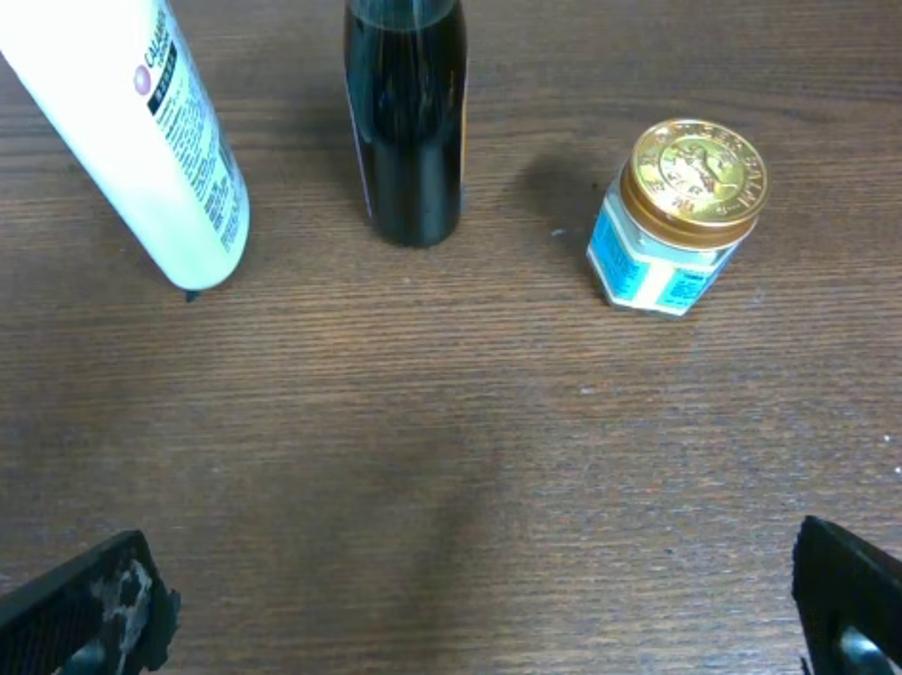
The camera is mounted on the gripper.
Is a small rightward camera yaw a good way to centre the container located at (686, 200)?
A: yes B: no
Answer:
A: yes
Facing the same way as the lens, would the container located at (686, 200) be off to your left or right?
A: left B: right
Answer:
B: right
